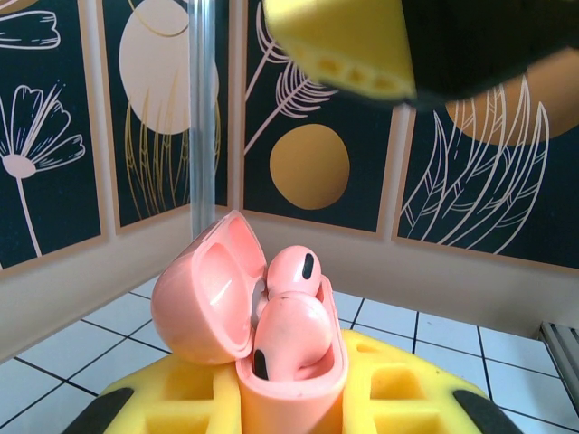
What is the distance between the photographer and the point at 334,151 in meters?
0.72

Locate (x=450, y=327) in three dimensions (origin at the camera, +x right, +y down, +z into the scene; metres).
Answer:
(0.280, 0.186, 0.609)

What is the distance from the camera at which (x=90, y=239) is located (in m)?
0.60

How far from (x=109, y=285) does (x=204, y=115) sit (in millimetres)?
403

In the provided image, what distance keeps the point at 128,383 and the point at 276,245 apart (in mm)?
757

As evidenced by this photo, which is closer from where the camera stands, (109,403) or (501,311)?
(109,403)

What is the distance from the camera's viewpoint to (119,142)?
0.62 meters

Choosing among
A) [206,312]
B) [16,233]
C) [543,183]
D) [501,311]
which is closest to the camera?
[206,312]

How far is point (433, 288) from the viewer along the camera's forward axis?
70.7cm

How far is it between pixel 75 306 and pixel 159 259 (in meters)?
0.20

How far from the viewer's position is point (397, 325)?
1.986ft

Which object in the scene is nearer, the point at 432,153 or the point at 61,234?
the point at 61,234

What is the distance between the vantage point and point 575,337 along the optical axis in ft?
1.98

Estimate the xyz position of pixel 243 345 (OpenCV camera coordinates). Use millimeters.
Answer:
(-8, 24, 66)

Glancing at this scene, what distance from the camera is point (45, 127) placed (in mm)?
500

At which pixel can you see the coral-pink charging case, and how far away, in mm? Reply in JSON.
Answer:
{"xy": [291, 398], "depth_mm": 60}

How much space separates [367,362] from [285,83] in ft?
2.36

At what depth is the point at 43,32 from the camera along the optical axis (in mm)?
478
